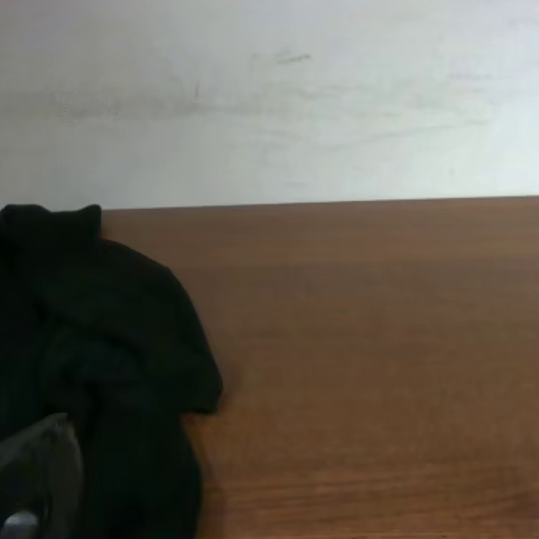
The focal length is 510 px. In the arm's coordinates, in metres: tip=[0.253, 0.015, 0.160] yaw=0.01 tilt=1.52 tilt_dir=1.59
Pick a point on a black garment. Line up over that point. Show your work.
Black garment: pixel (16, 369)
Where the gripper would land: below the image
Error right in the image ≈ -0.218 m
Error up in the image ≈ 0.194 m
Image right, in the arm's axes = (cos(yaw), sin(yaw)) = (cos(0.01), sin(0.01)) = (1.000, 0.010)
Image up, in the arm's axes = (-sin(yaw), cos(yaw)) = (-0.010, 1.000)
Move = error right × image right + error up × image up = -0.218 × (1.000, 0.010) + 0.194 × (-0.010, 1.000) = (-0.220, 0.192) m
Target = tip + move = (0.253, 0.015) + (-0.220, 0.192) = (0.033, 0.207) m
Length of the move = √((-0.220)² + 0.192²) = 0.292 m
Lined up to begin with (within 0.02 m)? 0.292 ≥ 0.02, so no
